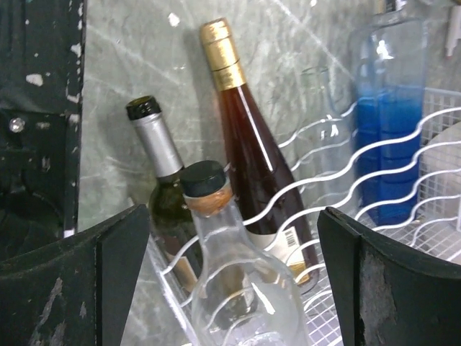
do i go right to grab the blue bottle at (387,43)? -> yes
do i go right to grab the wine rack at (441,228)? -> yes
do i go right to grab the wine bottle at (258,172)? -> yes
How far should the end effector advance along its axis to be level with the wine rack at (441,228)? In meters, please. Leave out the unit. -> 0.137
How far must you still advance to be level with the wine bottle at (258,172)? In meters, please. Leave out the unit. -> 0.129
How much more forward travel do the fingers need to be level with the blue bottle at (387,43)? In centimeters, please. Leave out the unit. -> 24.1
